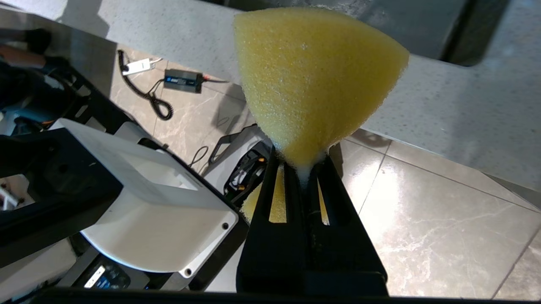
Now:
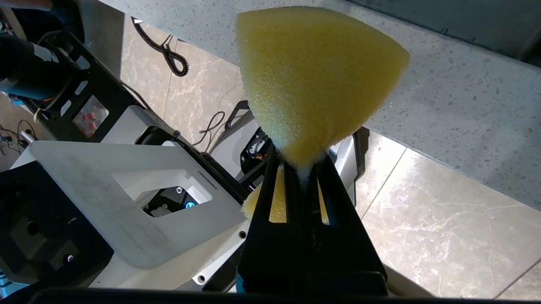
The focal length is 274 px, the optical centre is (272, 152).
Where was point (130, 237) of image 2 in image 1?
[135, 183]
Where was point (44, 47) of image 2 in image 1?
[53, 78]
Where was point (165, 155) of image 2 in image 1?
[158, 155]
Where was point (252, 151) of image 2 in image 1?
[234, 183]
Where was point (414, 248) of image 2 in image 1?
[398, 270]
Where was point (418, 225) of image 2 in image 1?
[398, 245]
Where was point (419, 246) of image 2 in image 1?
[402, 267]
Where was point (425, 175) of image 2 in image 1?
[398, 195]
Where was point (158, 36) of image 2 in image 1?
[145, 85]
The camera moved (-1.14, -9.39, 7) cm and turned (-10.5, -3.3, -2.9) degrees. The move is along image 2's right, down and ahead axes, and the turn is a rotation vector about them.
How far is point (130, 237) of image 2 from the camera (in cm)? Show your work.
Match in image 1: (135, 183)
Lens distortion: small
Without the rotation = (135, 183) rotated by (10.5, 3.3, 2.9) degrees = (154, 126)
Parallax in y = 126 − 237 = -111 px
Pixels from centre = 126 − 152 = -26 px
Depth = (focal length × move down − pixels from centre × move ahead) / parallax = (274 × (-9.39) − (-26) × 7) / (-111) = (-2572.86 − (-182)) / (-111) = -2390.86 / (-111) = 21.5 cm
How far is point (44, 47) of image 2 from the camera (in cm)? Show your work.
Match in image 1: (53, 78)
Lens distortion: small
Without the rotation = (53, 78) rotated by (10.5, 3.3, 2.9) degrees = (69, 14)
Parallax in y = 14 − 47 = -33 px
Pixels from centre = 14 − 152 = -138 px
Depth = (focal length × move down − pixels from centre × move ahead) / parallax = (274 × (-9.39) − (-138) × 7) / (-33) = (-2572.86 − (-966)) / (-33) = -1606.86 / (-33) = 48.7 cm
